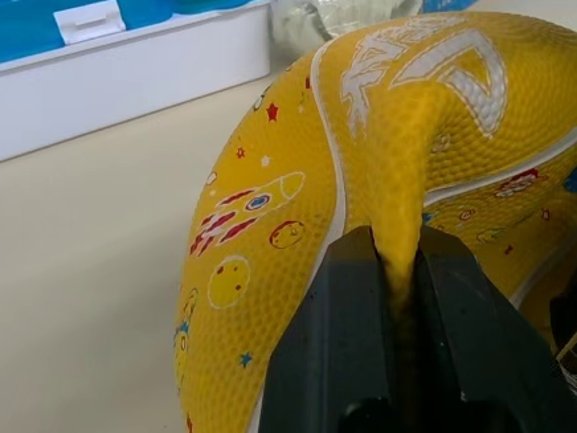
Input: Checking: how far is pixel 522,126 from my camera right now? Measure in cm.
Output: 10.2 cm
Input: Camera distance of the dented ball located at 471,134? Measure in cm.
Output: 9.6 cm
Input: What is the distance between the camera and pixel 380,174? Measure in cm.
Output: 8.5 cm
Input: What's the spatial distance between the dented ball located at 471,134 and pixel 17,1? Measure in cm.
Output: 30.6 cm
Input: Which one is farther, camera-wise: pixel 17,1 or pixel 318,144?
Output: pixel 17,1
Input: Find the depth of pixel 446,378. Measure in cm.
Output: 6.0 cm
Input: Tell me how far into the scene pixel 58,11 sits, measured from the camera. Measure in cm.
Output: 32.0 cm
Input: Camera-to-pixel 443,93 range? Measure in cm.
Output: 8.9 cm
